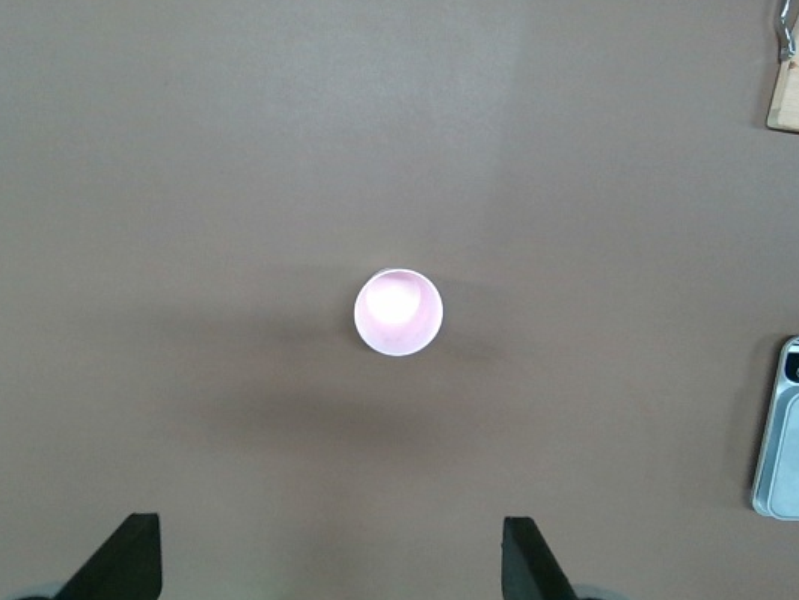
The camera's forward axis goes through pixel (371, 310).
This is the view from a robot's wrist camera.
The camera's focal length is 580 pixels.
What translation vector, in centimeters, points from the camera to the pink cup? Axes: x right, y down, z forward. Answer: (2.7, 0.0, 58.0)
